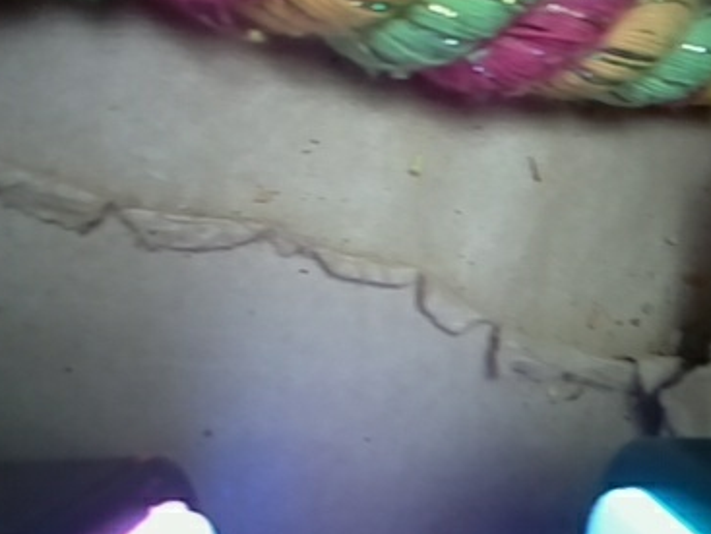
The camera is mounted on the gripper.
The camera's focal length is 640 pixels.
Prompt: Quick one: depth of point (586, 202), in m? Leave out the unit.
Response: 0.086

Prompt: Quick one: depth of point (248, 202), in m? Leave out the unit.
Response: 0.073

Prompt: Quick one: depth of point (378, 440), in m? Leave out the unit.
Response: 0.078

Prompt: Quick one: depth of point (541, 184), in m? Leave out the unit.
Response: 0.084

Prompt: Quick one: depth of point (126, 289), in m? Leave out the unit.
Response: 0.070

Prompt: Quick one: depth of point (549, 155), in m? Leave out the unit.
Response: 0.084

